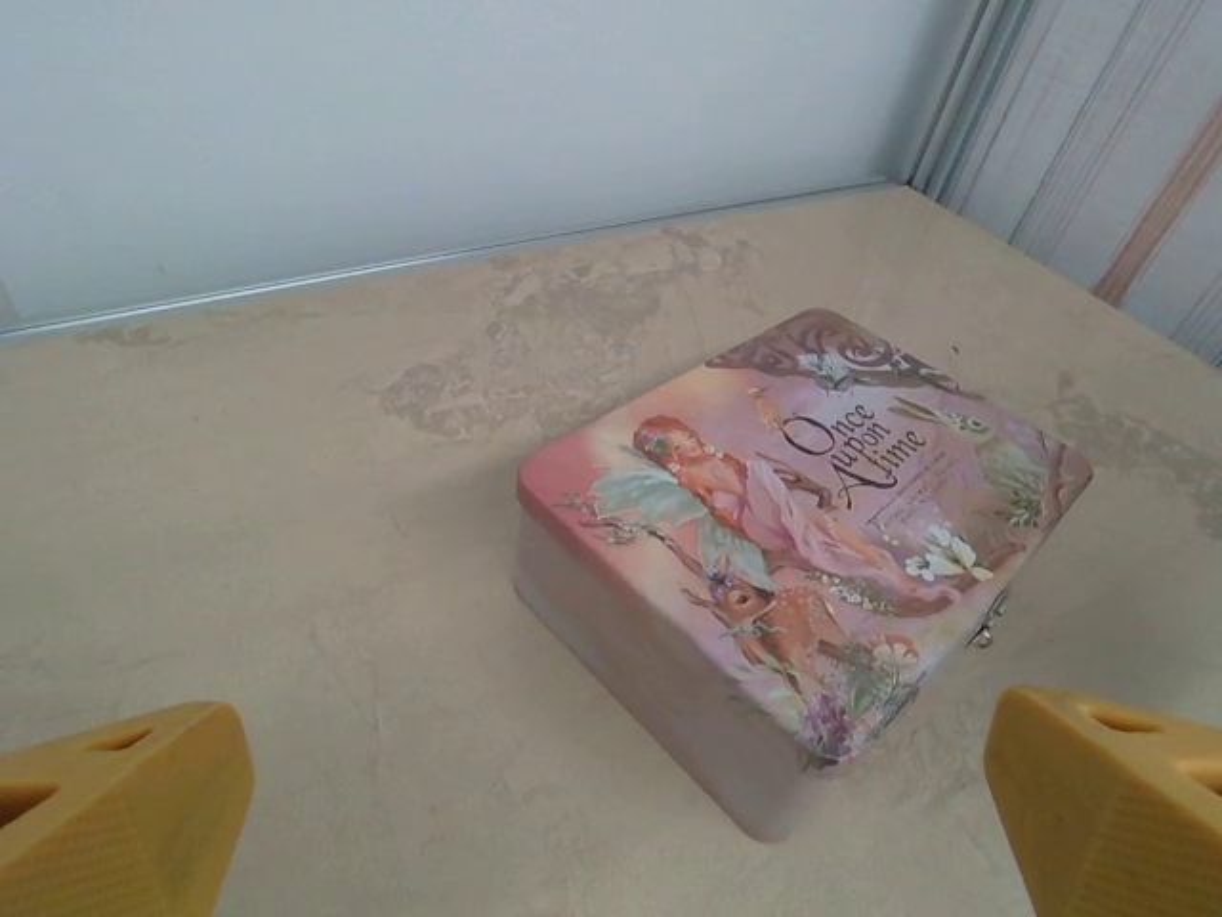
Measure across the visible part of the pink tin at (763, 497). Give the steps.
Physical size: about 17.8 cm
Opposite edges: (654, 391), (936, 665)
Size in pixels = sqrt((936 - 654)^2 + (665 - 391)^2) = 393 px
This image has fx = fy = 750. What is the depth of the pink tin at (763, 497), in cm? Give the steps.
Depth = focal length * physical size / size in pixels = 750 * 17.8 / 393 = 34.0 cm
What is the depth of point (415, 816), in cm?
29.9
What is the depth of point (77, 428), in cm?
42.6
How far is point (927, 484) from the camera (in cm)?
35.4
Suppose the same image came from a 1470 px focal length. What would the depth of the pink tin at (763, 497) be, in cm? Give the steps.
Depth = focal length * physical size / size in pixels = 1470 * 17.8 / 393 = 66.6 cm
